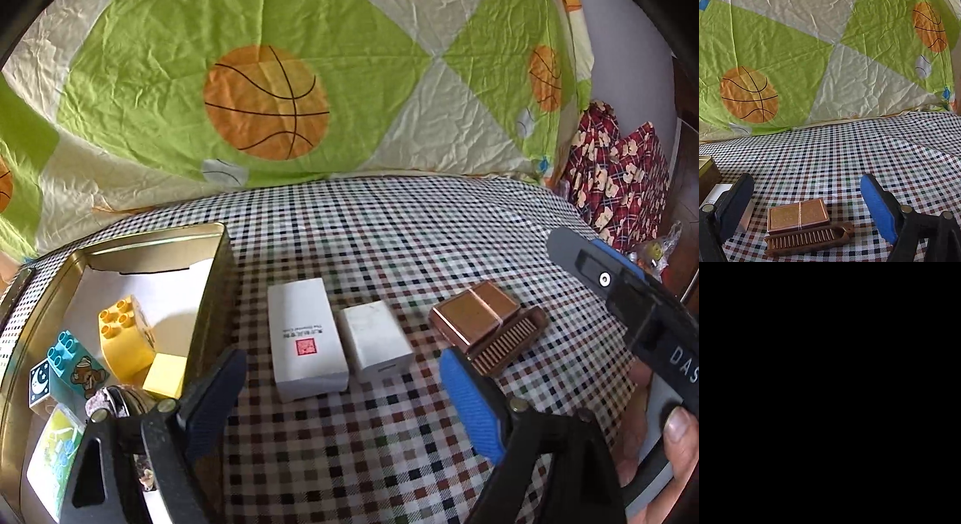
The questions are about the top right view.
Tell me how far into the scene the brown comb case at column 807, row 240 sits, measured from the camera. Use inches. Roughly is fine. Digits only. 6
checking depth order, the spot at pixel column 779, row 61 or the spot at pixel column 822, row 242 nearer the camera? spot at pixel column 822, row 242
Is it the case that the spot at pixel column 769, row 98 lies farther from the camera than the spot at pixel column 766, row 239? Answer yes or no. Yes
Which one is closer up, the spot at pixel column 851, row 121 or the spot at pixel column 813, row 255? spot at pixel column 813, row 255
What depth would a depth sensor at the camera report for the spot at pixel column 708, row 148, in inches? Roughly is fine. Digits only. 16
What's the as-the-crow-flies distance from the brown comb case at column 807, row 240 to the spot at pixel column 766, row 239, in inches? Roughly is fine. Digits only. 2
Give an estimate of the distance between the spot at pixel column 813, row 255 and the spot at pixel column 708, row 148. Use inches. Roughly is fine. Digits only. 18
